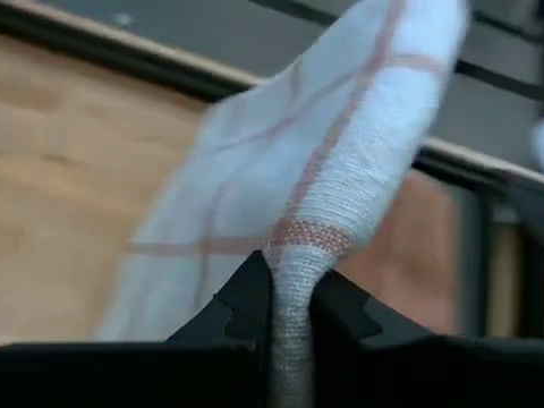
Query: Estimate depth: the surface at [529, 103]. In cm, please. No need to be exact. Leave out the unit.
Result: 133
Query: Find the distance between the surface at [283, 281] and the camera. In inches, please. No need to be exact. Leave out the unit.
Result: 3
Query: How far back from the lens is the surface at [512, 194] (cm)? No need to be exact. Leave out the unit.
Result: 34
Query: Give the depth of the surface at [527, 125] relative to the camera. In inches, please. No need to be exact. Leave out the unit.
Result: 51
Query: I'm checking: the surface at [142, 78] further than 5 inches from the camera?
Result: yes
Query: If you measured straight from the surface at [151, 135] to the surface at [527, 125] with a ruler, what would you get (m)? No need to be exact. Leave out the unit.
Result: 1.40
